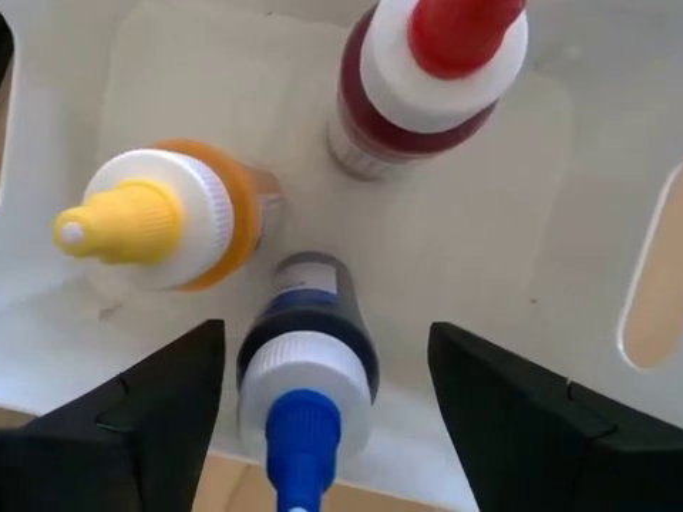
Operator: To increase the gap between the blue-capped bottle at <309, 371> and the cap at <457, 27> by moving only the blue-capped bottle at <309, 371>, do I sweep it left or right in the image?
Robot: left
Operator: Dragging the mouse pointer from the cap at <457, 27> to the blue-capped bottle at <309, 371> in this image, which way would it move, left or right?
Robot: left
Operator: Which is nearer to bumping into the top border of the picture: the red-cap bottle at <436, 50> or the blue-capped bottle at <309, 371>?
Robot: the red-cap bottle
Operator: If the picture were flipped upside down, would the red-cap bottle at <436, 50> be below the blue-capped bottle at <309, 371>?
Robot: yes
